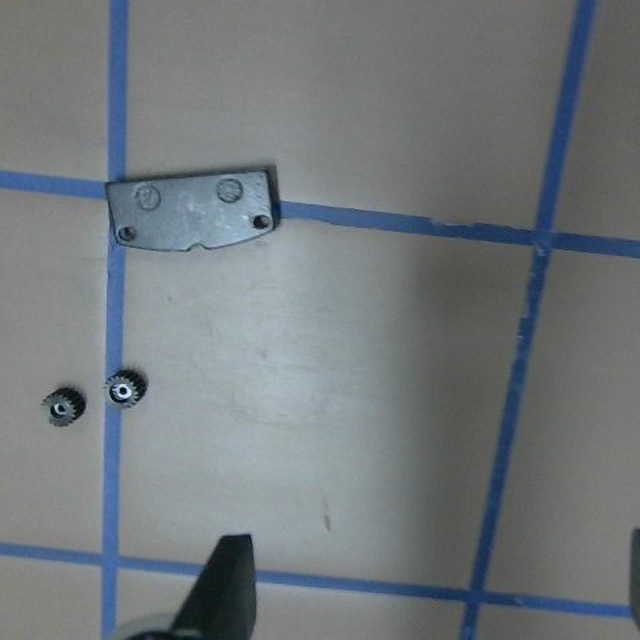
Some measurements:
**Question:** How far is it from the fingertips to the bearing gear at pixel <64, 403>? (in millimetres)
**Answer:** 291

